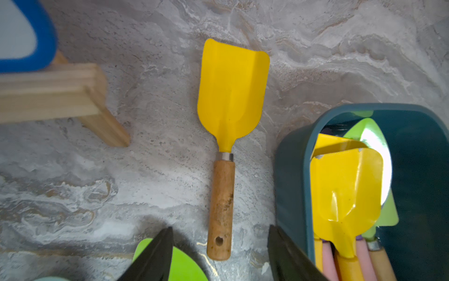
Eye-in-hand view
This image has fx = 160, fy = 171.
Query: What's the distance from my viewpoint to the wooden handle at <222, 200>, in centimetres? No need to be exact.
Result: 14 cm
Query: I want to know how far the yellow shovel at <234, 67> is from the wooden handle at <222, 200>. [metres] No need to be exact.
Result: 0.12 m
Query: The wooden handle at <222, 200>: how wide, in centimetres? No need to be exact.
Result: 2 cm
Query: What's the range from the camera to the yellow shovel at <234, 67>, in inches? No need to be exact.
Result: 6 in
